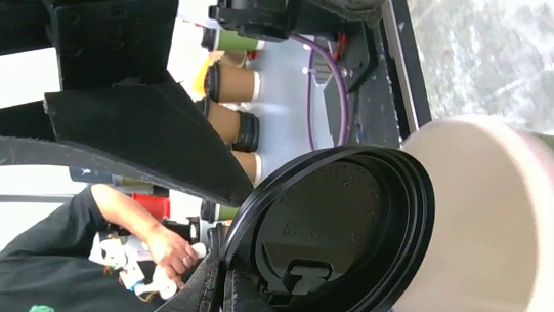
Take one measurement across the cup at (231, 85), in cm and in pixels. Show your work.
True size ≈ 7.3 cm
Edges: (227, 101), (236, 66)
Apparent size = √((236 - 227)² + (101 - 66)²) = 36 px
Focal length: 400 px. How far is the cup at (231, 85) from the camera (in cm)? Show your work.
Depth = focal length · true size / apparent size = 400 · 7.3 / 36 = 81.1 cm
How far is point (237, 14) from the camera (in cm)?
40.3
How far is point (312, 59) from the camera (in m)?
0.539
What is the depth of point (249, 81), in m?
0.836
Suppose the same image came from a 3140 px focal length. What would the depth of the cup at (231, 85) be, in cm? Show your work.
Depth = focal length · true size / apparent size = 3140 · 7.3 / 36 = 636.7 cm
